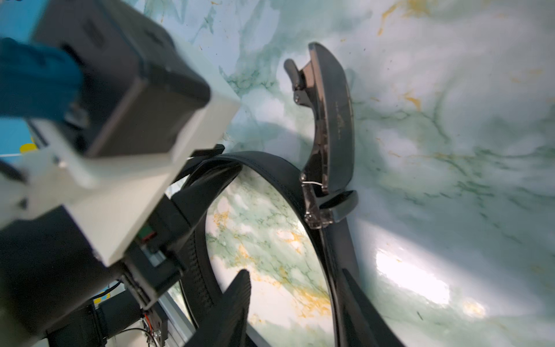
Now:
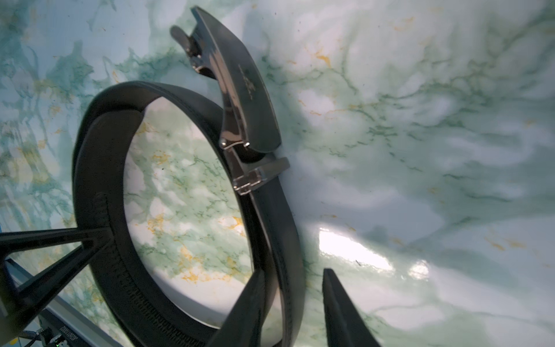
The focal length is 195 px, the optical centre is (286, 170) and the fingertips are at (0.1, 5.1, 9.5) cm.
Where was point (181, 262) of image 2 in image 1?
[238, 258]
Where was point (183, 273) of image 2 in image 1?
[238, 267]
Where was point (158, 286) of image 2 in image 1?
[213, 271]
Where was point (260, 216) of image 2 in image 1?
[326, 252]
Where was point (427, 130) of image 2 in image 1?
[538, 199]
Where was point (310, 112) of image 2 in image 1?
[388, 152]
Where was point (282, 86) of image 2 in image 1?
[361, 121]
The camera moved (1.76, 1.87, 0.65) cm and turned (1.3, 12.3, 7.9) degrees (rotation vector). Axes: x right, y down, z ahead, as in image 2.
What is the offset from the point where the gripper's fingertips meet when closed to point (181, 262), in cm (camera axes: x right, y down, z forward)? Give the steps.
Match in image 1: (238, 258)
Lens distortion: small
Without the rotation = (238, 258) rotated by (-1.3, -12.3, -7.9) degrees = (204, 280)
Parallax in x = 204 - 181 = 23 px
Pixels from centre = 204 - 286 = -82 px
Depth = (focal length * move right - pixels from centre * move ahead) / parallax = (195 * 1.76 - (-82) * 0.65) / 23 = (343.2 - (-53.3)) / 23 = 396.5 / 23 = 17.2 cm
Right of the camera ≈ -9.3 cm
Down from the camera ≈ 7.7 cm
From the fingertips = (right, down, depth) - fingertips = (-9.3, 7.7, 17.2) - (0.1, 5.1, 9.5) = (-9.4, 2.6, 7.7) cm
Would closing now pinch that exact spot? no
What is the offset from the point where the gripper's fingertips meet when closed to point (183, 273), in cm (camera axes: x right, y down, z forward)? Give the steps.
Match in image 1: (238, 267)
Lens distortion: small
Without the rotation = (238, 267) rotated by (-1.3, -12.3, -7.9) degrees = (206, 289)
Parallax in x = 206 - 183 = 23 px
Pixels from centre = 206 - 286 = -80 px
Depth = (focal length * move right - pixels from centre * move ahead) / parallax = (195 * 1.76 - (-80) * 0.65) / 23 = (343.2 - (-52)) / 23 = 395.2 / 23 = 17.2 cm
Right of the camera ≈ -9.1 cm
Down from the camera ≈ 8.5 cm
From the fingertips = (right, down, depth) - fingertips = (-9.1, 8.5, 17.2) - (0.1, 5.1, 9.5) = (-9.2, 3.4, 7.7) cm
Would closing now pinch that exact spot? no
